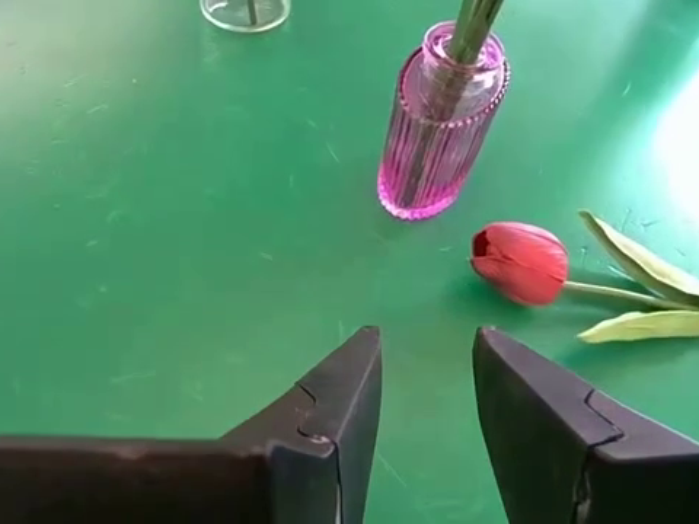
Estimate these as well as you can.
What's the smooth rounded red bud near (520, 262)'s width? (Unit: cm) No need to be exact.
5

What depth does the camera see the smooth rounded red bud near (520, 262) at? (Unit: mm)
219

